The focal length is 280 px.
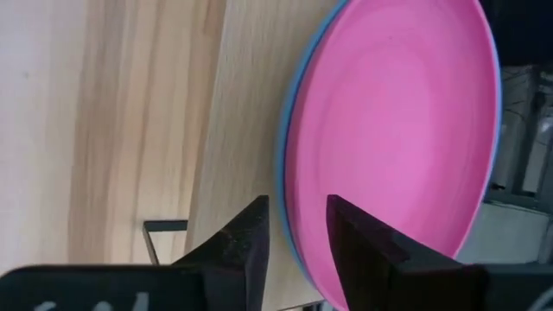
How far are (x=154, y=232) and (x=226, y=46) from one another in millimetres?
209

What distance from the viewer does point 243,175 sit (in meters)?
0.150

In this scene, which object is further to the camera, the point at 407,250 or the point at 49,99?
the point at 49,99

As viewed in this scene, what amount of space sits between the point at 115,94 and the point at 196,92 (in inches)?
2.73

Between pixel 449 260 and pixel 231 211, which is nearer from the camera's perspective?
pixel 449 260

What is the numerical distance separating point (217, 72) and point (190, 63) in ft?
0.482

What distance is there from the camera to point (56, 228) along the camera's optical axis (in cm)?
23.1

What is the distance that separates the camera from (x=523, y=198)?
1855 millimetres

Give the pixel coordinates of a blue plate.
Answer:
[281, 155]

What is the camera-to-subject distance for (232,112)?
0.142 meters

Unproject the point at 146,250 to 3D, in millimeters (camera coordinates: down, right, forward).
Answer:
(90, -126, 271)

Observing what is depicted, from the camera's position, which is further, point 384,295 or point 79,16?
point 79,16

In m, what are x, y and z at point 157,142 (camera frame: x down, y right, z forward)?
(-0.014, -0.110, 0.260)

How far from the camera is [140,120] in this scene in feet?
0.819

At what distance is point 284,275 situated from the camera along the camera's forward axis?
0.175 m

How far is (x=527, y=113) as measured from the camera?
201.6cm

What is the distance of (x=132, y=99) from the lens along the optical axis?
0.800 ft

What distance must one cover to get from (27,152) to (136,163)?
0.077 meters
